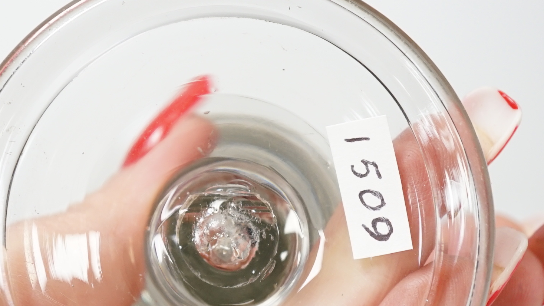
If you measured straight from the white paper label seen at [370, 187] to the glass rim seen at [375, 23] with a ruler, what would you get? Report lengths in inches.
0.9 inches.
How far away from the viewer does the white paper label sit? Report lengths in inches.
5.6 inches.
Along the viewing direction, how far away is the glass rim? Report lengths in inches.
5.4 inches.
Judging by the image, how wide do you think the white paper label is? Report lengths in inches.
0.4 inches.
Quick question, how long is the white paper label? Report lengths in inches.
0.8 inches.
